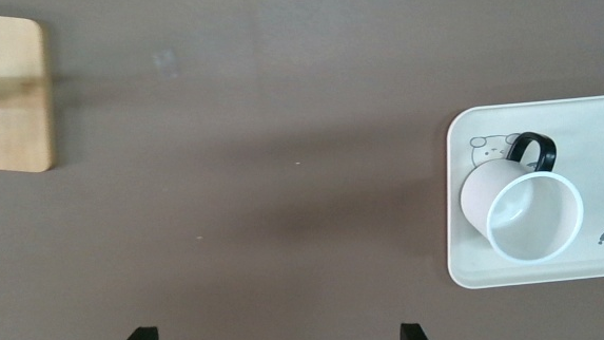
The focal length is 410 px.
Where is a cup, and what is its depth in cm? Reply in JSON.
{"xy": [526, 211], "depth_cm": 47.3}
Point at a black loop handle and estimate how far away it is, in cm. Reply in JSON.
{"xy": [547, 146], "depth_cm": 38.9}
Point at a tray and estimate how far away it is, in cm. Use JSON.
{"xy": [593, 132], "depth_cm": 45.6}
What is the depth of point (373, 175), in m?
0.46
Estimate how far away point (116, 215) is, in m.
0.47
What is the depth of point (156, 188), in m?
0.46
